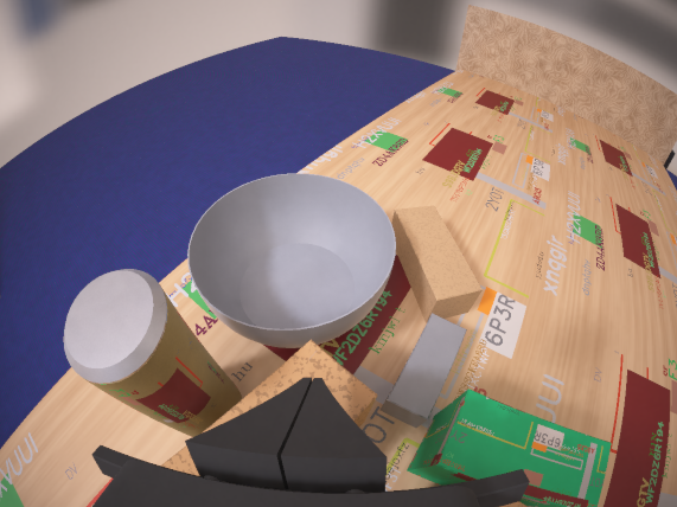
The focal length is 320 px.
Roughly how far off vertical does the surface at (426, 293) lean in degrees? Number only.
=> 1
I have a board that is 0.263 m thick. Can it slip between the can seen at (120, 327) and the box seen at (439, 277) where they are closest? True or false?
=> False
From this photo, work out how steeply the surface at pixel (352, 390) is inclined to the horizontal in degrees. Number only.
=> 0
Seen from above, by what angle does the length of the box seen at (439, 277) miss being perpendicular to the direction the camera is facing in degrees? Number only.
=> 79
